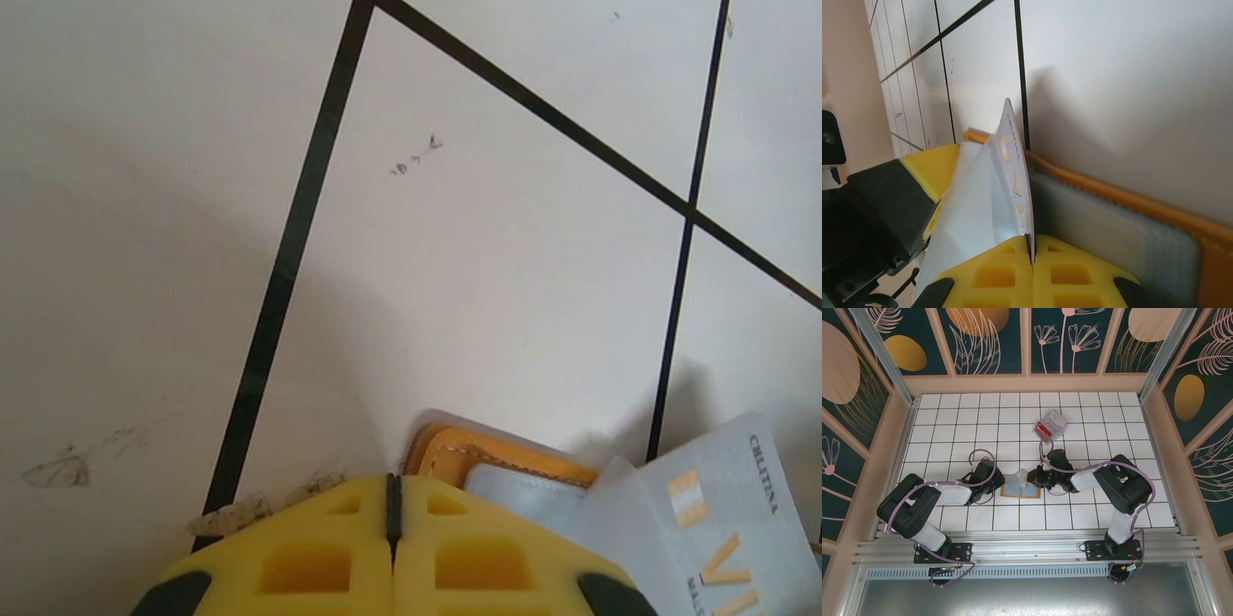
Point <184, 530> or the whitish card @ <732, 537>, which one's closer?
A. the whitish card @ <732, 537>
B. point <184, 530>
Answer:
B.
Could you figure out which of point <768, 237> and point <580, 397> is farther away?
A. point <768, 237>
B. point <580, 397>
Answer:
A.
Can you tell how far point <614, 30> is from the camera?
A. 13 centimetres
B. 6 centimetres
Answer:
A.
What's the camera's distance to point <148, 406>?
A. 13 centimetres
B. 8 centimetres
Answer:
B.
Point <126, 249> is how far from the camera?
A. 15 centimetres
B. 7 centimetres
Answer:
B.
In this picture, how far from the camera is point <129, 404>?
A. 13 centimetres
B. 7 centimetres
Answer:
B.
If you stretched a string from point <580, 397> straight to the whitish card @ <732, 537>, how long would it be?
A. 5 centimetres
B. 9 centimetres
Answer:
A.
